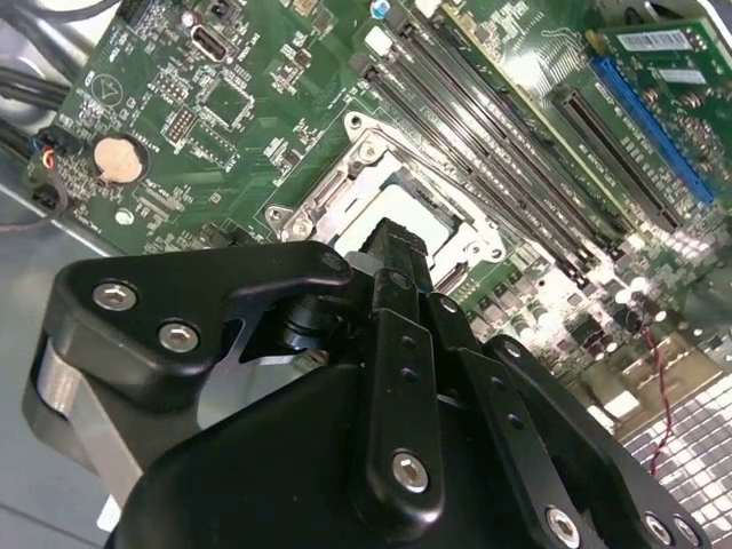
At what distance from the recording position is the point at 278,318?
110 millimetres

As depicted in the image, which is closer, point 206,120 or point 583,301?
point 206,120

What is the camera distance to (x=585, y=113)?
0.192 metres

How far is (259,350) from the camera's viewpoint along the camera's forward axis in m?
0.108

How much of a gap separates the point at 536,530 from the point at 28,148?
0.817ft

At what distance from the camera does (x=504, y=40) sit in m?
0.185

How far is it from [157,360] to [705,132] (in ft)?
0.637

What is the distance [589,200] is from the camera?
0.697 ft

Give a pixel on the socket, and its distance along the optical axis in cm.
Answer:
(333, 189), 20.4 cm

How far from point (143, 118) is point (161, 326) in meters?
0.154

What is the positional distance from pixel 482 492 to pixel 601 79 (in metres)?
0.187

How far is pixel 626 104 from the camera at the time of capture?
7.66 inches

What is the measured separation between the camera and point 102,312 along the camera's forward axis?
6.8 centimetres

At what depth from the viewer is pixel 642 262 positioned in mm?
233

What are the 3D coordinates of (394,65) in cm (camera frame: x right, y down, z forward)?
(1.2, -8.4, 18.4)

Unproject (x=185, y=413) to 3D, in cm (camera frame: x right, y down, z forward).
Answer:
(-2.9, 2.3, 7.3)

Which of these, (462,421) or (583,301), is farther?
(583,301)

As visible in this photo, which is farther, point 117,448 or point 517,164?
point 517,164
